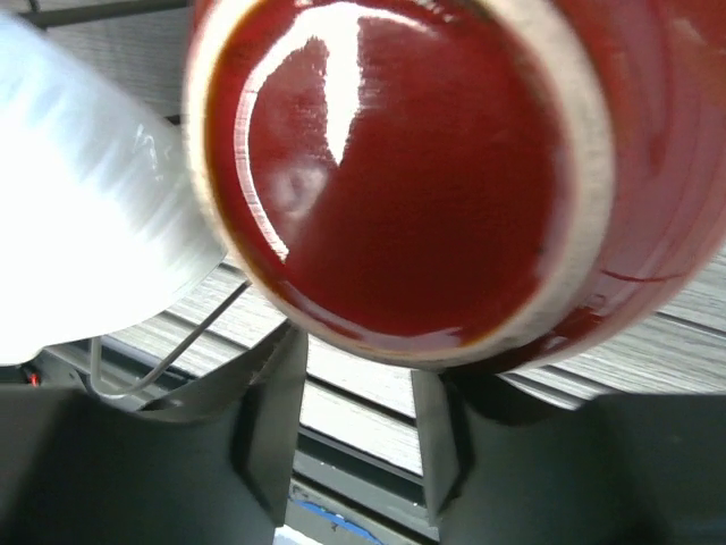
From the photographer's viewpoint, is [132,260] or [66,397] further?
[132,260]

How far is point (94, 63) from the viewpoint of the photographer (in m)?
0.185

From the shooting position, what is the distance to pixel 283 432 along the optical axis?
0.338 feet

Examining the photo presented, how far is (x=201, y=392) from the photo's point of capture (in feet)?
0.260

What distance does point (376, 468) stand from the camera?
26.8cm

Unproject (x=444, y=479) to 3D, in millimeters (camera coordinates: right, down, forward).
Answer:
(15, 40, 84)

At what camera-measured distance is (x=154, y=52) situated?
169 mm

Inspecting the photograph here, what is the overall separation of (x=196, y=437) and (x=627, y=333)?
14.2cm

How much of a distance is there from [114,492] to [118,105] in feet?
0.269

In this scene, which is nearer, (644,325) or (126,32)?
(644,325)

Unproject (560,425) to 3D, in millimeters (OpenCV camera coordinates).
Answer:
(19, 15, 42)

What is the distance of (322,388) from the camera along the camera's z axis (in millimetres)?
236

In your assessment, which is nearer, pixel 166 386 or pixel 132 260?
pixel 132 260

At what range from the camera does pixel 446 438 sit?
0.082m

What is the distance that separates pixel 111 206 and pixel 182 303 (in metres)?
0.167

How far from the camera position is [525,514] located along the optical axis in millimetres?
52

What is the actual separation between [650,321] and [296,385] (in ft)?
0.369
